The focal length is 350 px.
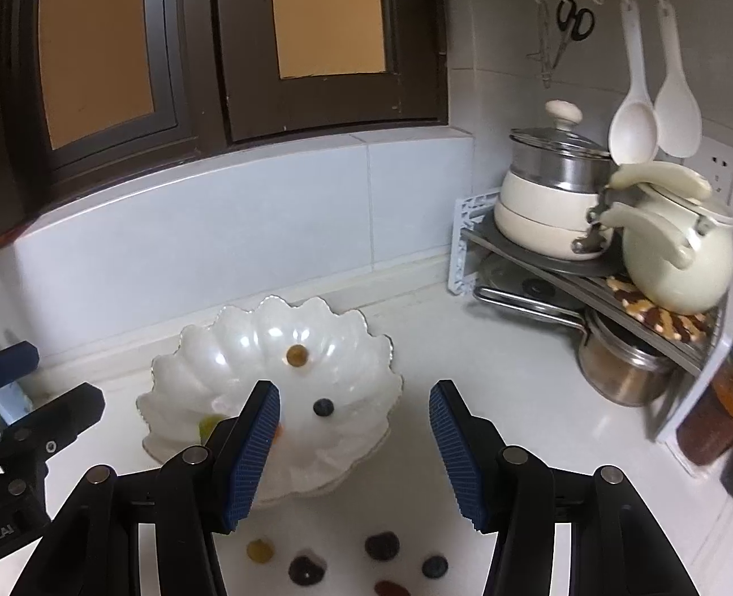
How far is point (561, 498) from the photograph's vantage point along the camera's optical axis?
0.06 m

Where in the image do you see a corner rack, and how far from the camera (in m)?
(615, 308), 0.310 m

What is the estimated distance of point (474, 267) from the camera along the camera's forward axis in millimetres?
541

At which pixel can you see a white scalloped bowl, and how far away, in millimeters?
[349, 334], 417 millimeters

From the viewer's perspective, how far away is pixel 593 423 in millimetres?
334

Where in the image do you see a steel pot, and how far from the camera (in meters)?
[620,363], 0.325 meters

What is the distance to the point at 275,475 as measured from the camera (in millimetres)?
302

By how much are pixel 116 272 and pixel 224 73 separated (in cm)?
29.7

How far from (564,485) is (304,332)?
1.312ft

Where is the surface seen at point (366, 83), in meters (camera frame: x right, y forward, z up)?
(0.003, 0.448, 0.317)

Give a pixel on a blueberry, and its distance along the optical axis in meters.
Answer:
(435, 567), 0.221 meters

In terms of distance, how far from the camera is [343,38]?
41.3cm

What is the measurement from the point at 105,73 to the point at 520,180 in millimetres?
622

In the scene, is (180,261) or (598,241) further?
(180,261)

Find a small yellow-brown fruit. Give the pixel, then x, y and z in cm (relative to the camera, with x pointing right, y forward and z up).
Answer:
(297, 354), at (-8.6, 42.4, -7.0)

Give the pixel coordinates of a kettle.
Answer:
(677, 255)

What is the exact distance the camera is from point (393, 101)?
47.8cm

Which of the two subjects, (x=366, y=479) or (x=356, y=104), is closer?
(x=366, y=479)

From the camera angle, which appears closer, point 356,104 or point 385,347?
point 385,347

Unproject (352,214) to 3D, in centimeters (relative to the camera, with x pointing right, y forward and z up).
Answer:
(-1.9, 48.0, 11.6)

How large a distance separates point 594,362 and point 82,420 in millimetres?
485

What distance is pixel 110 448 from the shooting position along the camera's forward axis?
1.042ft

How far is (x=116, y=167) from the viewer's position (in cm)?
39.7
